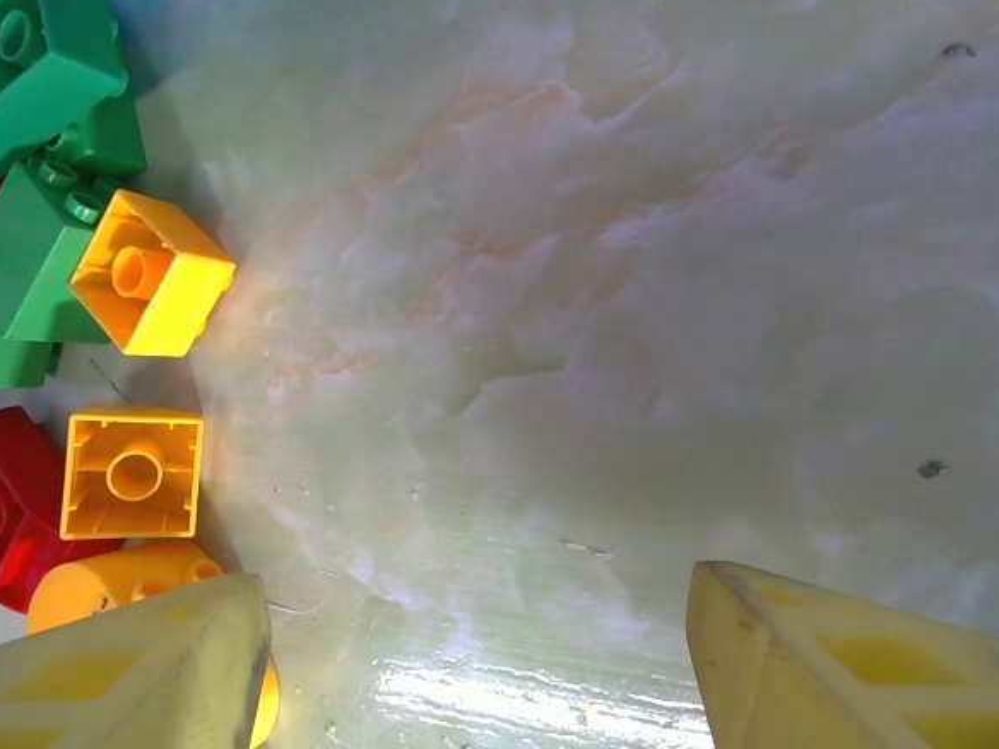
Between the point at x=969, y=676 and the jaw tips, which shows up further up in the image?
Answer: In the image, the jaw tips appear further up.
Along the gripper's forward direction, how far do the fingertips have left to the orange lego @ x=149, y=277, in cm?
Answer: Around 9.3 centimetres forward.
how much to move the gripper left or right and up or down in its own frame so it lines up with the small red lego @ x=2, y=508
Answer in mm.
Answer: Aligning the claw with the small red lego @ x=2, y=508 in the gripper's frame takes 137 millimetres to the left and 53 millimetres down.
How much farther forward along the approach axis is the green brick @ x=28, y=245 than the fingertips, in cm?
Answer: I'd say 10.2 centimetres.
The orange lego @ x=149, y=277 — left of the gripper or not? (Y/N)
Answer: Y
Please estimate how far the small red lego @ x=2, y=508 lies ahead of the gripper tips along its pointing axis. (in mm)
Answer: I'd say 85 millimetres.
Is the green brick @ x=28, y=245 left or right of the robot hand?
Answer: For the green brick @ x=28, y=245, it's left.
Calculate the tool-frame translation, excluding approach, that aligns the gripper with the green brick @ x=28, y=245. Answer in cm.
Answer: The in-plane displacement from the gripper axis to the green brick @ x=28, y=245 amounts to 11.9 centimetres to the left and 2.1 centimetres up.
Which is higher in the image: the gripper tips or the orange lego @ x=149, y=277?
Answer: In the image, the orange lego @ x=149, y=277 appears higher than the gripper tips.
